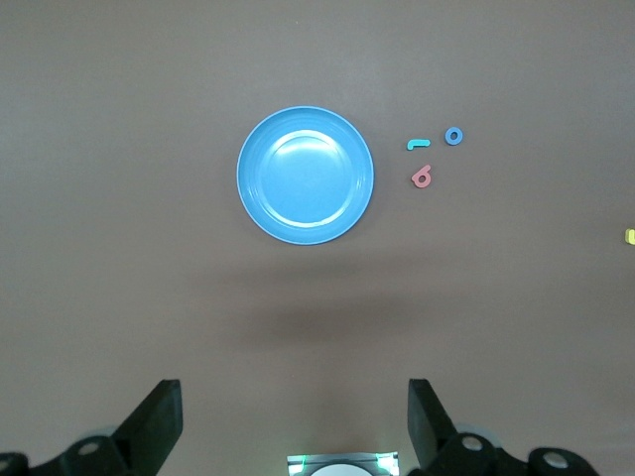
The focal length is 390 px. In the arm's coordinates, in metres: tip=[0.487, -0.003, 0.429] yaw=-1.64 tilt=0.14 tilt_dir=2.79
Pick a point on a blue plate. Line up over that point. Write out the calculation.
Blue plate: pixel (305, 176)
Going straight down, the gripper lands at: (325, 219)
Gap right in the picture ≈ -0.030 m
Gap up in the picture ≈ 0.064 m
Picture right, in the arm's axes = (cos(yaw), sin(yaw)) = (cos(-1.64), sin(-1.64)) = (-0.069, -0.998)
Picture up, in the arm's axes = (-sin(yaw), cos(yaw)) = (0.998, -0.069)
Move = gap right × picture right + gap up × picture up = -0.030 × (-0.069, -0.998) + 0.064 × (0.998, -0.069) = (0.066, 0.026) m
Target = tip + move = (0.487, -0.003) + (0.066, 0.026) = (0.553, 0.023) m
Length of the move = √(0.066² + 0.026²) = 0.071 m
Lined up before the move (within 0.02 m)? 0.071 ≥ 0.02, so no
